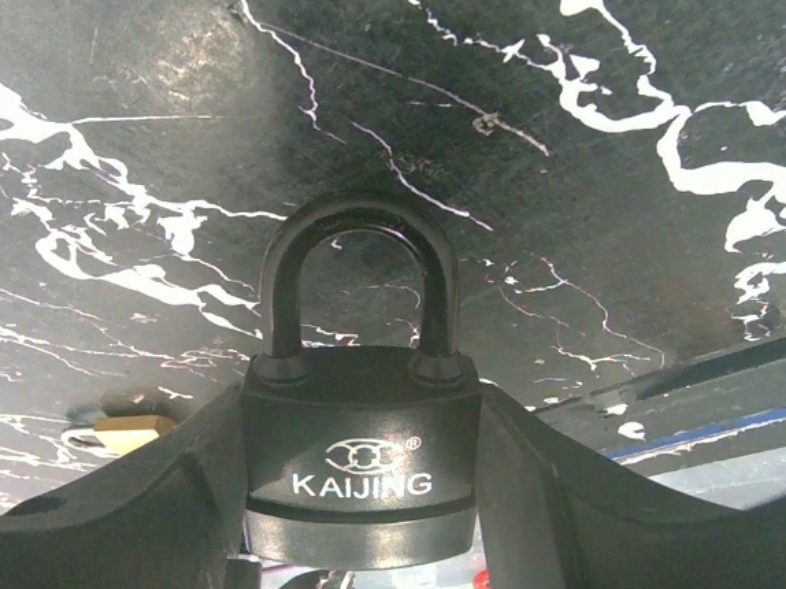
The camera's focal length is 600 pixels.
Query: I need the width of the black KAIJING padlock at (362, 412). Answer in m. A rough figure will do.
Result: 0.05 meters
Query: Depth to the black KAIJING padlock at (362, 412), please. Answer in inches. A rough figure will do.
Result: 5 inches
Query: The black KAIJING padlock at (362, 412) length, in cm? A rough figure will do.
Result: 9 centimeters
